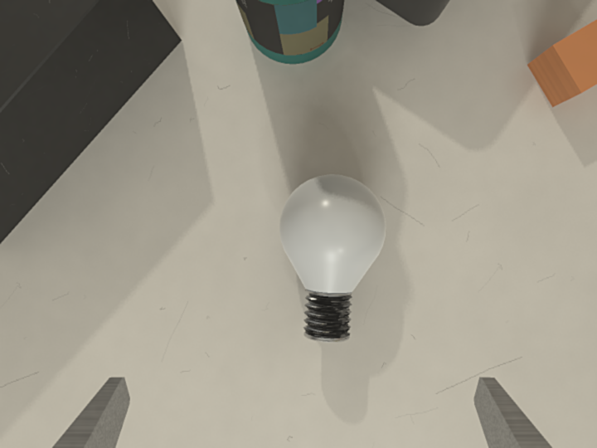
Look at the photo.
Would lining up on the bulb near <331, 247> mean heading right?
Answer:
Yes.
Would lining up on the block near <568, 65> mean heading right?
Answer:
Yes.
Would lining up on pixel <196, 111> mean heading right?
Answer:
No.
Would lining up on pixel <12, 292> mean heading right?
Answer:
No.
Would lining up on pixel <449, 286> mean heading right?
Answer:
Yes.
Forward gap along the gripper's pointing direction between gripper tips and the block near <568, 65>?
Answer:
Around 16.2 cm.
